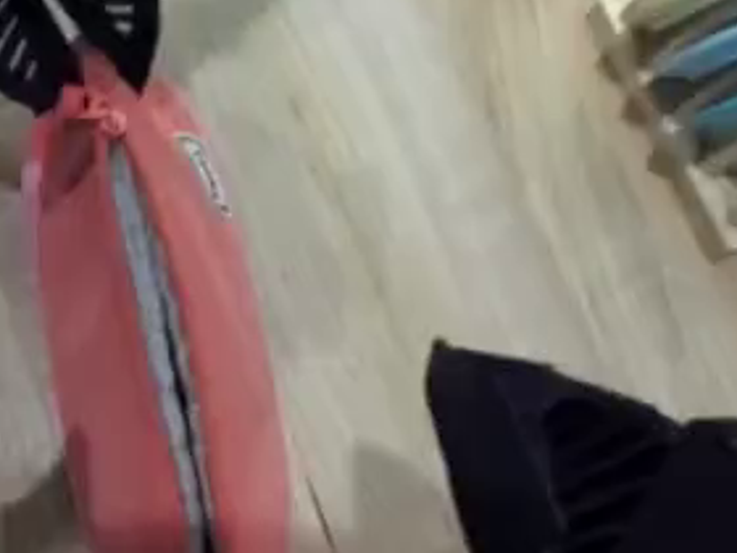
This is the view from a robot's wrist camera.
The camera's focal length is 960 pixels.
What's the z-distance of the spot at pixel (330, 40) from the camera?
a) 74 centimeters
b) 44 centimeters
b
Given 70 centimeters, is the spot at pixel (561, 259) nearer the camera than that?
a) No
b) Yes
b
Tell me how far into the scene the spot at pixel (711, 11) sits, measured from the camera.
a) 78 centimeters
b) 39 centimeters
b
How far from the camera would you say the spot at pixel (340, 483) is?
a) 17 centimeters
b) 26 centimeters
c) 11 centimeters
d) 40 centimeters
d
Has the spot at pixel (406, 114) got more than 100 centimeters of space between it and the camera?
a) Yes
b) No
b
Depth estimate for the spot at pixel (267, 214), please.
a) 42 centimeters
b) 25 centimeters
a
